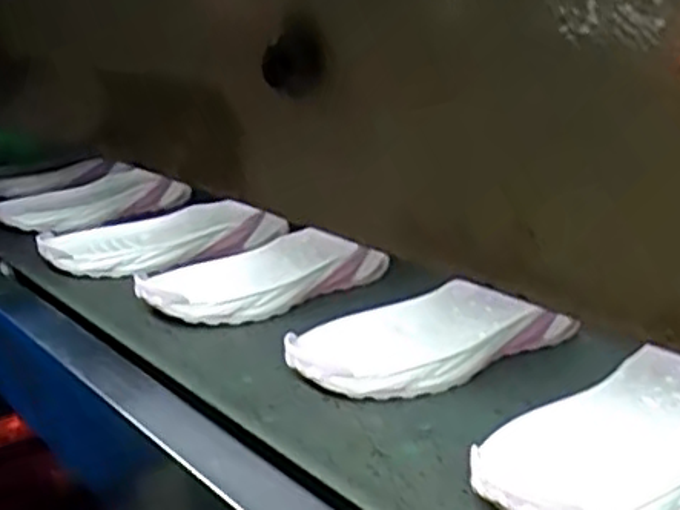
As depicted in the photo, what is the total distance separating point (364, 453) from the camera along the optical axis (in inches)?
19.04

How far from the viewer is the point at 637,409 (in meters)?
0.51

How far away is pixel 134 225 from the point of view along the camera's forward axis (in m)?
0.70

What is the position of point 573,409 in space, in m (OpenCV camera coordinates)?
(0.132, 0.088, 0.490)

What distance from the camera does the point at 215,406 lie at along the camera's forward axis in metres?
0.52

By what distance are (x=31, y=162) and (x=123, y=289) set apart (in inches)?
6.14

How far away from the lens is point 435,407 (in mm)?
539

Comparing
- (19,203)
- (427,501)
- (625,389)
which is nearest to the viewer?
(427,501)

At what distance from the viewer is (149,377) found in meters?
0.54

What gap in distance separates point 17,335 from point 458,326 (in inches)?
12.34

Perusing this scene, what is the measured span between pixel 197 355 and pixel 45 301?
14.3cm

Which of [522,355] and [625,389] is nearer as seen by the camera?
[625,389]

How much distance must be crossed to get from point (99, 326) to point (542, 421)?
1.029 ft

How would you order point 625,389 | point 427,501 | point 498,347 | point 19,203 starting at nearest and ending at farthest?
point 427,501
point 625,389
point 498,347
point 19,203

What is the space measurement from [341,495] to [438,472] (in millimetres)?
61

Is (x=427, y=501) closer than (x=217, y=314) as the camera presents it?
Yes

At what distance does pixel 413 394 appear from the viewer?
54.3 cm

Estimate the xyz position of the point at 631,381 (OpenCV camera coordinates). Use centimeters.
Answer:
(17.3, 7.5, 51.4)

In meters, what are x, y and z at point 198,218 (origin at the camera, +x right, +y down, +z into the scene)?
(-0.117, -0.030, 0.705)

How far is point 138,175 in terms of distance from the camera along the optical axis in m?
0.76

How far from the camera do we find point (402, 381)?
539 mm

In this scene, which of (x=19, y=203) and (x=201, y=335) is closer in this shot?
(x=201, y=335)

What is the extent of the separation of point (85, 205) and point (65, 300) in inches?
4.88
